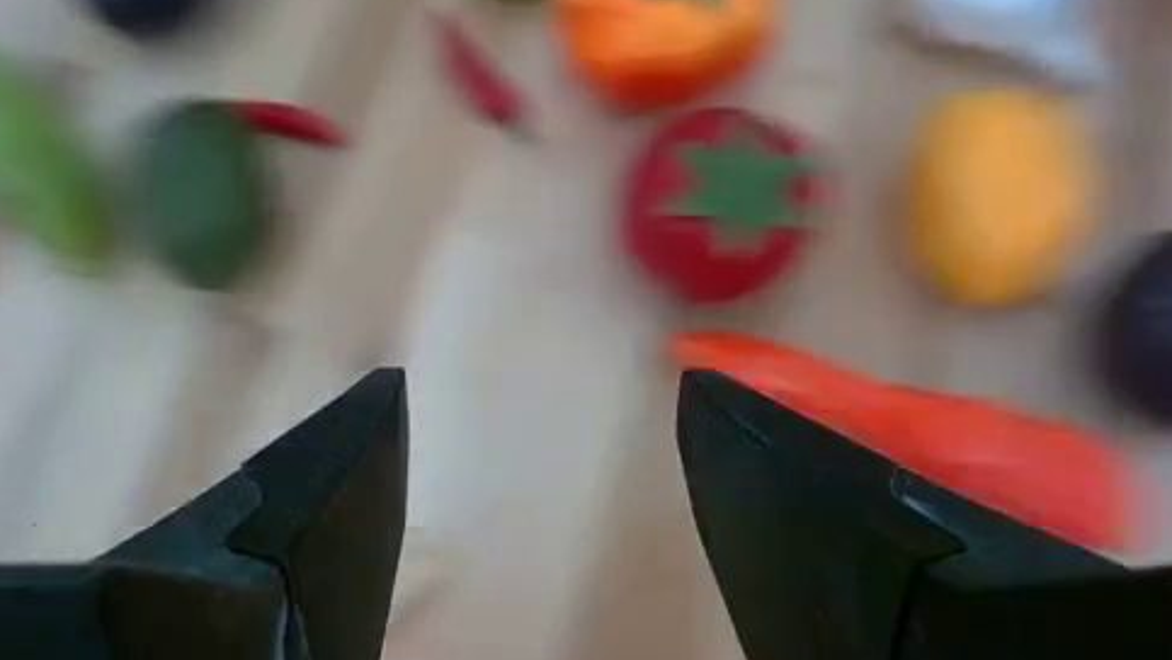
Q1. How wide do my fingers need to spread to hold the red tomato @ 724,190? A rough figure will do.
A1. Approximately 6 cm.

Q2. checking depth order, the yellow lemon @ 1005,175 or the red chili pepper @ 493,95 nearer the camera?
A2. The yellow lemon.

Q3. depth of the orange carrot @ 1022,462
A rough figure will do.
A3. Approximately 24 cm.

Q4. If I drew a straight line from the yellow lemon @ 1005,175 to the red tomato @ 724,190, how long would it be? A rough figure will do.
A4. Approximately 9 cm.

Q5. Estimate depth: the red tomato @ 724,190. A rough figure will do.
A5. Approximately 24 cm.

